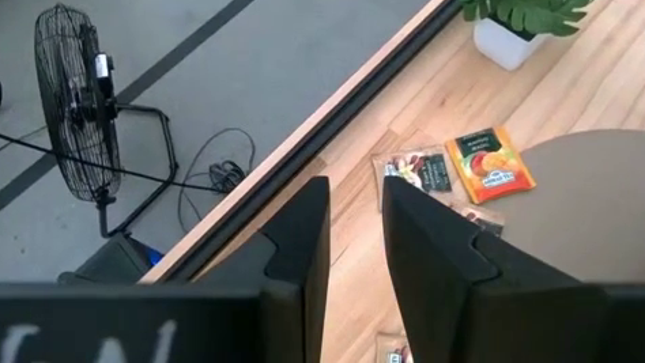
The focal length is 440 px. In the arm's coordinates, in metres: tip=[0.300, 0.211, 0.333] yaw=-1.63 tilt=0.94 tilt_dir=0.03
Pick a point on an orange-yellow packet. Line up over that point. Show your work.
Orange-yellow packet: at (491, 167)
Where the gripper would land: (377, 354)
Gap right in the picture ≈ 0.130 m
Gap up in the picture ≈ 0.168 m
Picture right, in the arm's axes = (cos(yaw), sin(yaw)) = (cos(-1.63), sin(-1.63)) = (-0.059, -0.998)
Picture up, in the arm's axes = (-sin(yaw), cos(yaw)) = (0.998, -0.059)
Move = gap right × picture right + gap up × picture up = 0.130 × (-0.059, -0.998) + 0.168 × (0.998, -0.059) = (0.160, -0.140) m
Target = tip + move = (0.300, 0.211) + (0.160, -0.140) = (0.460, 0.071) m
Distance to move = √(0.160² + (-0.140)²) = 0.213 m
Already lined up (within 0.02 m)? 0.213 ≥ 0.02, so no
